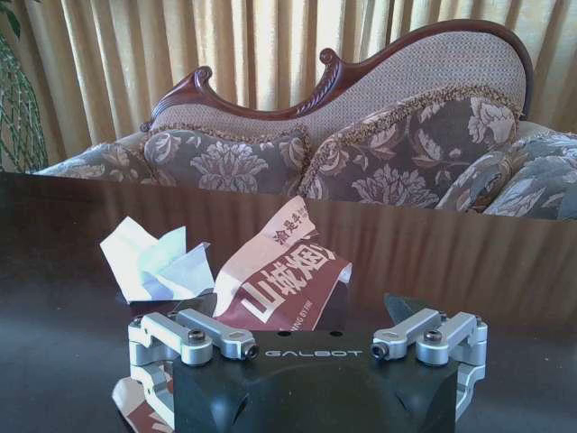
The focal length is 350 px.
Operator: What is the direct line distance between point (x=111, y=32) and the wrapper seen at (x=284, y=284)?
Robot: 2.45 m
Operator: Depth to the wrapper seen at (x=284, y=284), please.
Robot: 0.22 m
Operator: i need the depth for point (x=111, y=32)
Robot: 2.11 m
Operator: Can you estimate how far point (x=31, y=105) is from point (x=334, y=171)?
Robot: 1.57 m
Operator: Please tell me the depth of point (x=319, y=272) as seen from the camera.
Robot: 0.24 m
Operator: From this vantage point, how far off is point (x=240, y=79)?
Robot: 2.08 m
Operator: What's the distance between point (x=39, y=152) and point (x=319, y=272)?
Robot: 2.11 m
